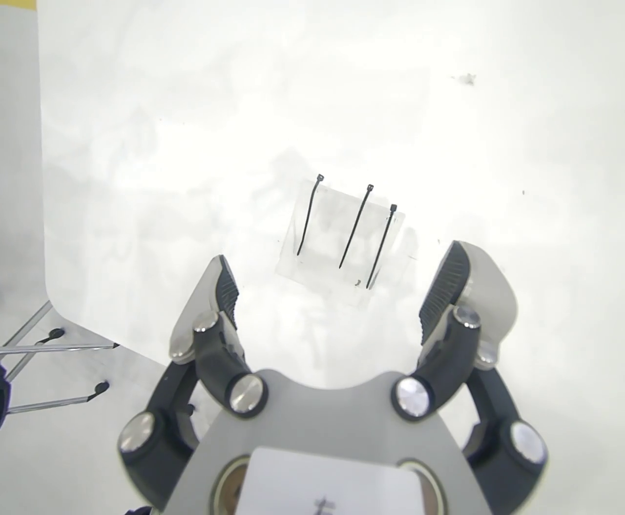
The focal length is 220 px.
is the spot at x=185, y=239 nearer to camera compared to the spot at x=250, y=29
no

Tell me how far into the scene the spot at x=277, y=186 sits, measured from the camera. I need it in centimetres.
23.7

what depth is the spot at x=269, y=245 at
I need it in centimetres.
24.9

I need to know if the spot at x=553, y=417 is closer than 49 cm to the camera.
yes

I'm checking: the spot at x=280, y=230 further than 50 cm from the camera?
no

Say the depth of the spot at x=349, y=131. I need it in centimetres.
21.3

